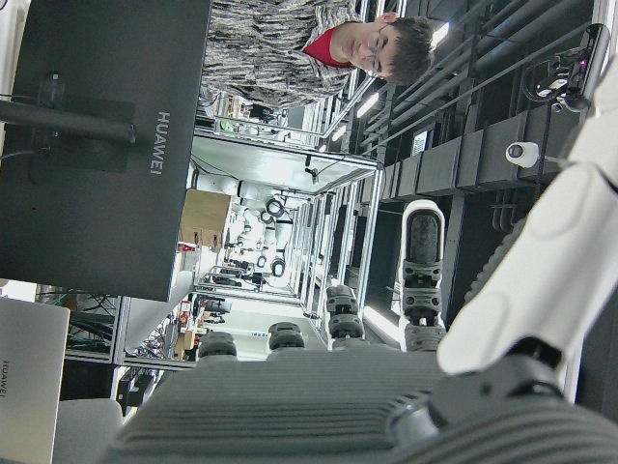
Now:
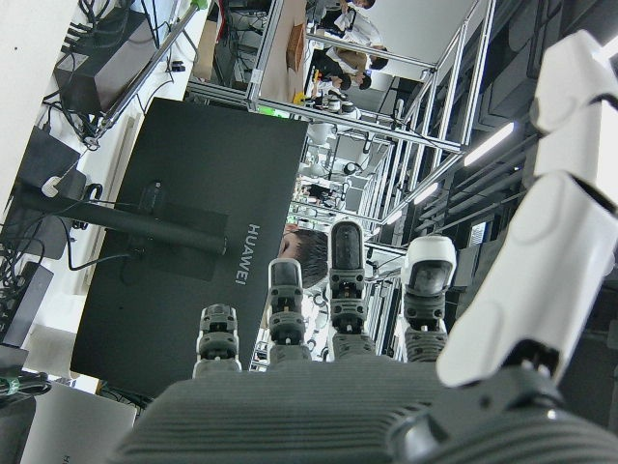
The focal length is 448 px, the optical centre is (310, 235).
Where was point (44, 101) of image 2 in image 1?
out of view
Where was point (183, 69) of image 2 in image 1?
out of view
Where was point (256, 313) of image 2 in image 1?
[175, 201]
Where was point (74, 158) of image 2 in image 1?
out of view
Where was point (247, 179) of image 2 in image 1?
[151, 64]
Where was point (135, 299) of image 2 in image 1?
[48, 198]
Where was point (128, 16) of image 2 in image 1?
out of view
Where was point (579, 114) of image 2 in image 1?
out of view
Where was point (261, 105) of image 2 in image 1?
hidden
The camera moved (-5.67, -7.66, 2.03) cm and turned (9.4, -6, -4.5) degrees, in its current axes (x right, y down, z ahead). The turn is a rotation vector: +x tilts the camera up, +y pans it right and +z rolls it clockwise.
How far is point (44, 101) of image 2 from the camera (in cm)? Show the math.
In image 1: out of view, so can't triangulate
Estimated depth ≈ 70.8 cm
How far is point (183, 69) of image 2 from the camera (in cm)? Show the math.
In image 1: out of view, so can't triangulate
Estimated depth ≈ 119.4 cm
